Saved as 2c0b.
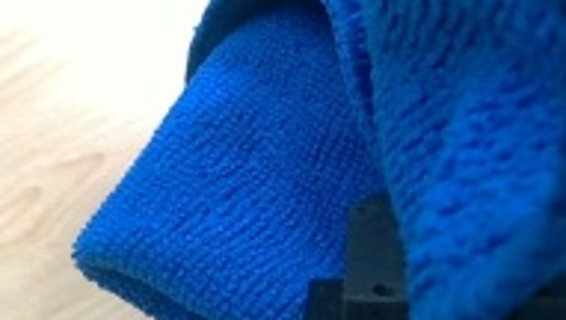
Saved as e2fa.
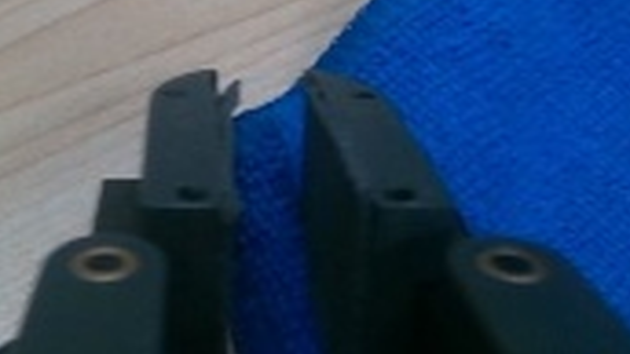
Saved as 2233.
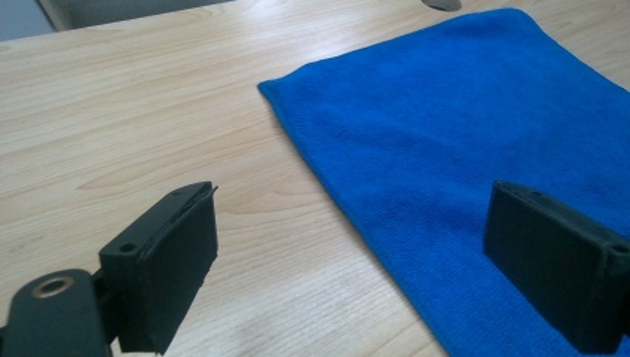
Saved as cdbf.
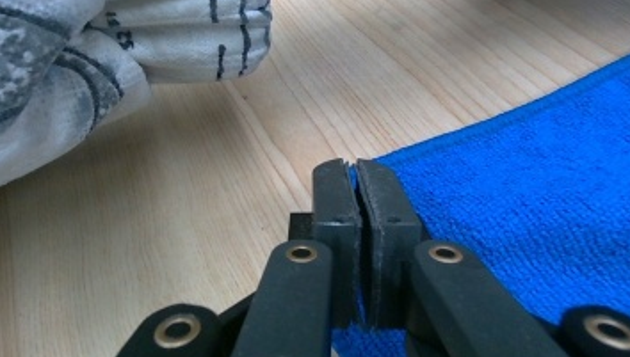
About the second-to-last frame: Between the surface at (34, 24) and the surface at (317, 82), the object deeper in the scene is the surface at (34, 24).
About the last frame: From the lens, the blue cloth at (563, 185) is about 13.4 cm away.
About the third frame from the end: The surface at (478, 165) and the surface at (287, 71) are 3.1 cm apart.
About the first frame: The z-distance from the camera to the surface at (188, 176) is 11.2 cm.
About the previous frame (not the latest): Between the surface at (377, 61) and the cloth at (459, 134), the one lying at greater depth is the surface at (377, 61).
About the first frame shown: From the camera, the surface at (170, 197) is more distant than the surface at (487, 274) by 4.1 cm.
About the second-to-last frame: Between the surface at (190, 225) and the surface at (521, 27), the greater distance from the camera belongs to the surface at (521, 27).
